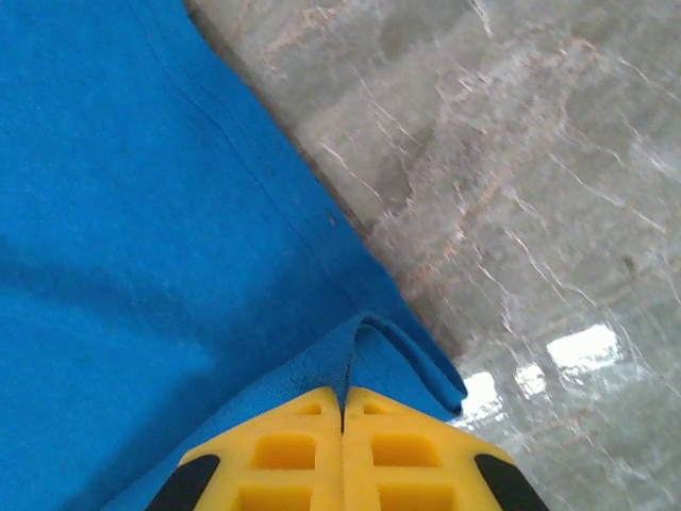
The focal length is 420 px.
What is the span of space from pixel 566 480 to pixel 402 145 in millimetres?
135

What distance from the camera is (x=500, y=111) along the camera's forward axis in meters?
0.13

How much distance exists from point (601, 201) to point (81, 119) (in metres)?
0.19

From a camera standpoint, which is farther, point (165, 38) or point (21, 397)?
point (21, 397)

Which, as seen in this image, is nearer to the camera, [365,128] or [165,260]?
[365,128]

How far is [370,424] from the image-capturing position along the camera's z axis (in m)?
0.07

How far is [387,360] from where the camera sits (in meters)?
0.15

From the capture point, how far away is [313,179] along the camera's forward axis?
5.71 inches

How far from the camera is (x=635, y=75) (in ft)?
0.40

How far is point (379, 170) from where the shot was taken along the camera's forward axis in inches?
5.59

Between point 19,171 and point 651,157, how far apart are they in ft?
0.76

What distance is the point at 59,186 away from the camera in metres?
0.17

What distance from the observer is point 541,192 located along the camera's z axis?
0.13 metres

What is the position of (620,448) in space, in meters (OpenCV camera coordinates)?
(0.097, 0.069, 0.145)

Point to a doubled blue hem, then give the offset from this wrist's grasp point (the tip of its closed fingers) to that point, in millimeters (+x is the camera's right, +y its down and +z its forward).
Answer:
(399, 357), offset (19, 2, 54)

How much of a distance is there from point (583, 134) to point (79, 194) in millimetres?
185

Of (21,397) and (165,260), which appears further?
(21,397)

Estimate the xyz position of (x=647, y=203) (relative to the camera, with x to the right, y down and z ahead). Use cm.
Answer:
(9.4, -1.5, 12.7)
